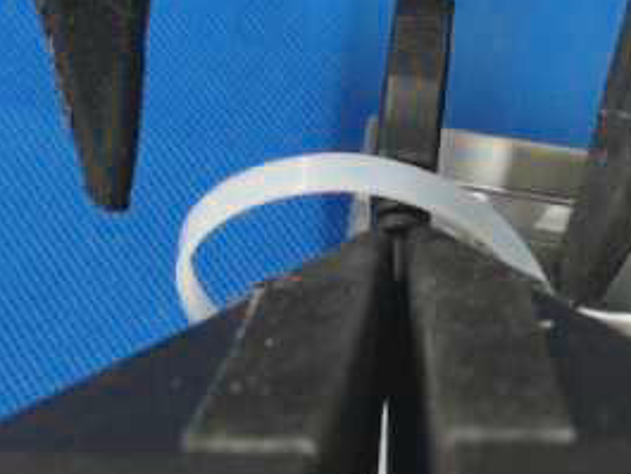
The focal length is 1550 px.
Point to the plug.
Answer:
(417,67)

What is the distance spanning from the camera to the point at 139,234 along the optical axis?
246 millimetres

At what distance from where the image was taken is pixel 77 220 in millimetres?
246

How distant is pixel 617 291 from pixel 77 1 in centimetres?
9.6

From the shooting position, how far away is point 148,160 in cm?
25.4

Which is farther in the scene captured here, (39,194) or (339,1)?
(339,1)

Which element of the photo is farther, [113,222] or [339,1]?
[339,1]

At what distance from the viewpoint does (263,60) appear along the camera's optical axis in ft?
0.88

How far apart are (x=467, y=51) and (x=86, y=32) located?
0.435 ft

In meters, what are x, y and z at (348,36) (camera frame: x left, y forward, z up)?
(-0.006, 0.273, 0.035)

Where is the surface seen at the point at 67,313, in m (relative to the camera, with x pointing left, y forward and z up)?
(0.037, 0.236, -0.011)

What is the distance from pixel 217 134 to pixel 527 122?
0.05 m

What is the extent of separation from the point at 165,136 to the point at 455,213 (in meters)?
0.10

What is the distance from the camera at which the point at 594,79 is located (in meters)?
0.27

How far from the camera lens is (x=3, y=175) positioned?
0.25m

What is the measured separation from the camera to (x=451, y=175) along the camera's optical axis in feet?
0.73

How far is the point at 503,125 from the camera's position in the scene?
26.5 cm
